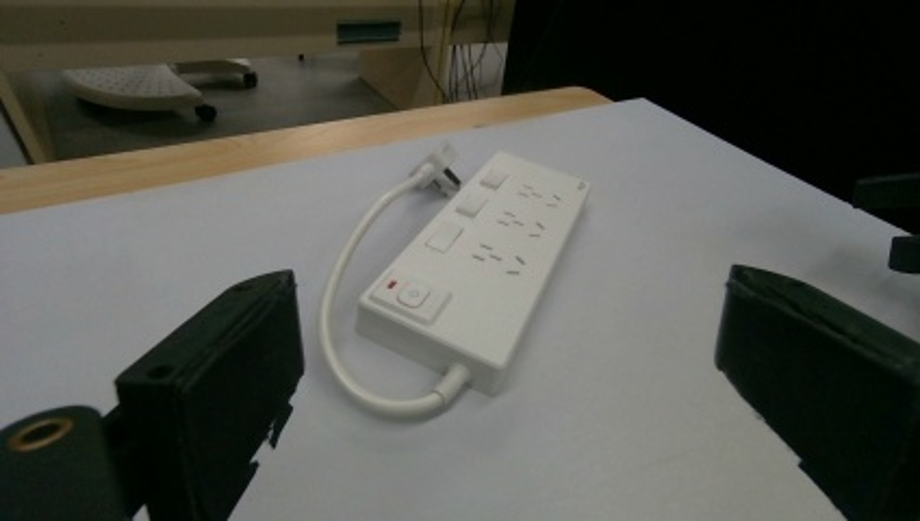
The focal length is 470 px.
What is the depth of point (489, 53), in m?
1.835
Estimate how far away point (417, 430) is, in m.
0.227
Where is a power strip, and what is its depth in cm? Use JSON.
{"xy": [448, 302], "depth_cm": 25.9}
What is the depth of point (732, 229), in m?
0.417
